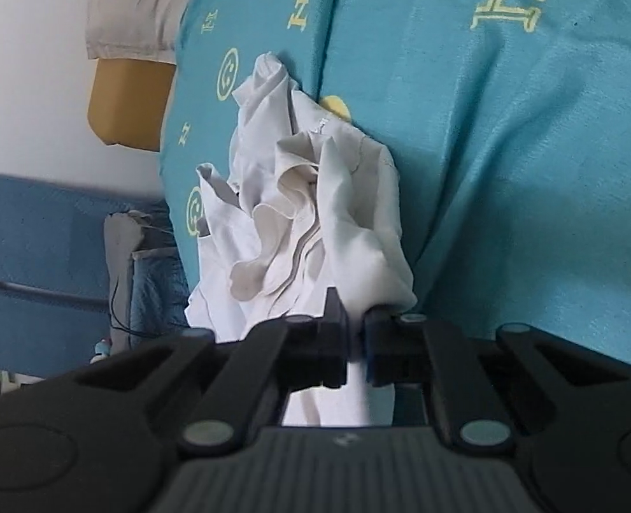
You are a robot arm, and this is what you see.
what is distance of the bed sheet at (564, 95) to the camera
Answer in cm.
about 17.6 centimetres

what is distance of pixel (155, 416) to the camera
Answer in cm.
about 6.7 centimetres

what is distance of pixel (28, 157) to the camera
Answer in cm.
about 115.6 centimetres

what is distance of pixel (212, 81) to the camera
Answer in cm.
about 65.4 centimetres

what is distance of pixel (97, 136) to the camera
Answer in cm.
about 110.3 centimetres

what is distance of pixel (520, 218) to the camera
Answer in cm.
about 19.8 centimetres

